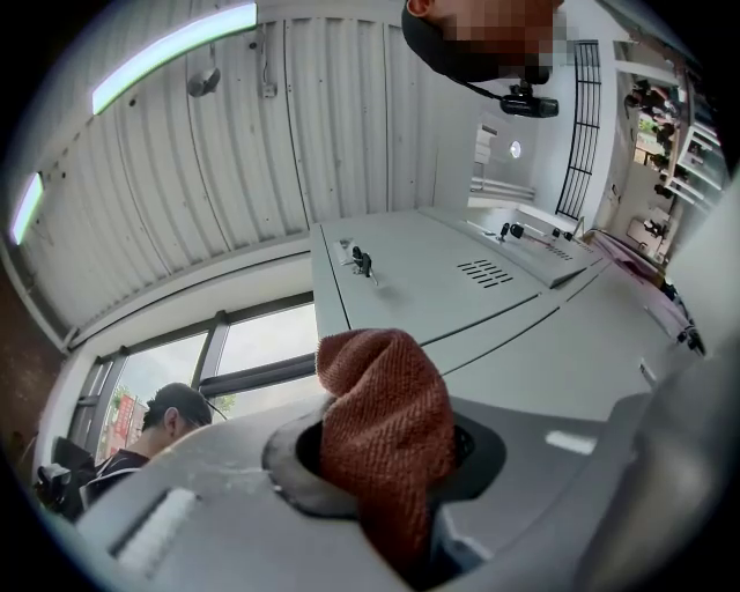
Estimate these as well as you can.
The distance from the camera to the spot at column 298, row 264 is 134 cm.
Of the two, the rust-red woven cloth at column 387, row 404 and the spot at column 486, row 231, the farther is the spot at column 486, row 231.
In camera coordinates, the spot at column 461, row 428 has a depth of 6 cm.
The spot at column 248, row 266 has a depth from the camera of 126 cm.
